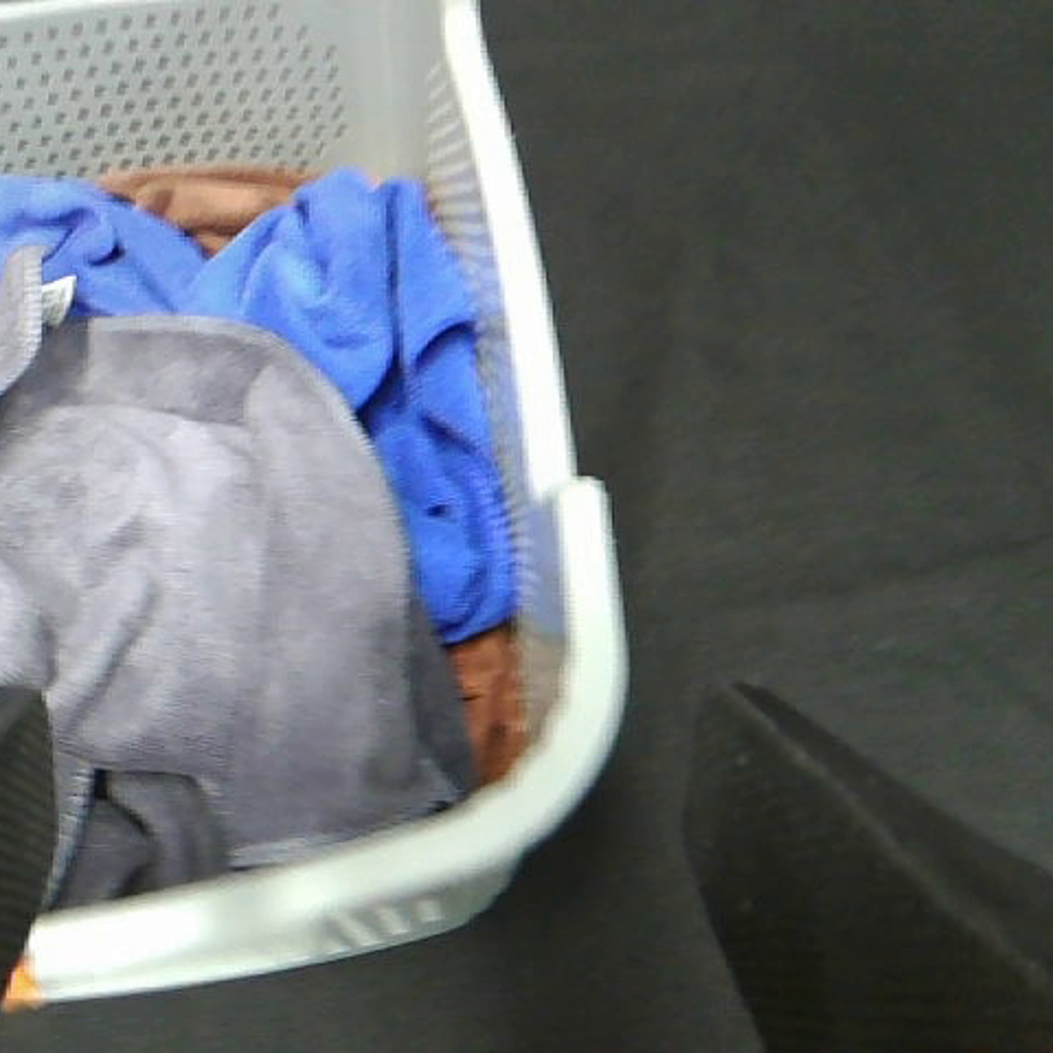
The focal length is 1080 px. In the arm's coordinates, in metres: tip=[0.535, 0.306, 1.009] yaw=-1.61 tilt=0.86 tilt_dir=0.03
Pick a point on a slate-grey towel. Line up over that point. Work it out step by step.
Slate-grey towel: at (154, 569)
Going straight down, the gripper lands at: (399, 878)
Error right in the picture ~ -0.078 m
Error up in the picture ~ 0.103 m
Picture right, in the arm's axes = (cos(yaw), sin(yaw)) = (cos(-1.61), sin(-1.61)) = (-0.039, -0.999)
Picture up, in the arm's axes = (-sin(yaw), cos(yaw)) = (0.999, -0.039)
Move = error right * picture right + error up * picture up = -0.078 * (-0.039, -0.999) + 0.103 * (0.999, -0.039) = (0.106, 0.074) m
Target = tip + move = (0.535, 0.306) + (0.106, 0.074) = (0.641, 0.380) m
Distance to move = sqrt(0.106**2 + 0.074**2) = 0.129 m
Lined up to begin with (within 0.02 m)? 0.129 >= 0.02, so no
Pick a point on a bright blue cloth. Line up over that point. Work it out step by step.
Bright blue cloth: at (376, 332)
Going straight down, the gripper lands at: (399, 878)
Error right in the picture ~ -0.011 m
Error up in the picture ~ 0.207 m
Picture right, in the arm's axes = (cos(yaw), sin(yaw)) = (cos(-1.61), sin(-1.61)) = (-0.039, -0.999)
Picture up, in the arm's axes = (-sin(yaw), cos(yaw)) = (0.999, -0.039)
Move = error right * picture right + error up * picture up = -0.011 * (-0.039, -0.999) + 0.207 * (0.999, -0.039) = (0.207, 0.003) m
Target = tip + move = (0.535, 0.306) + (0.207, 0.003) = (0.742, 0.309) m
Distance to move = sqrt(0.207**2 + 0.003**2) = 0.207 m
Lined up to begin with (within 0.02 m)? 0.207 >= 0.02, so no
